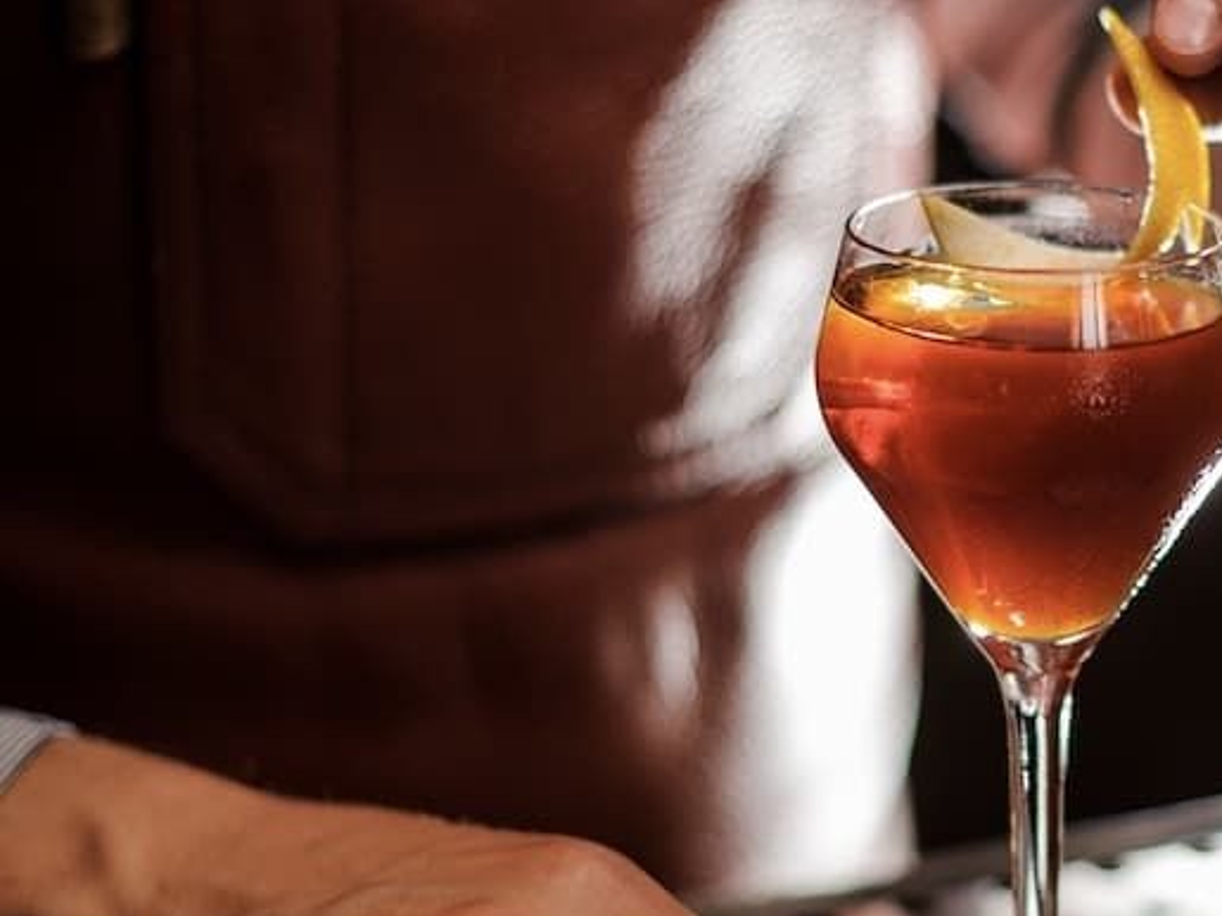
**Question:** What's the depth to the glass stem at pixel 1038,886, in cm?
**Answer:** around 71.4 centimeters

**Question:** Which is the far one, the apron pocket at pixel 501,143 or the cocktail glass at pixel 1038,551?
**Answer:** the apron pocket

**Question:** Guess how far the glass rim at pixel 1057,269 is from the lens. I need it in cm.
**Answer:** around 69.9 centimeters

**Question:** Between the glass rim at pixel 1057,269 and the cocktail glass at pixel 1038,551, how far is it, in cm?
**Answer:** around 4.6 centimeters

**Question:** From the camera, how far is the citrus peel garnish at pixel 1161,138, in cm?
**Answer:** around 73.1 centimeters

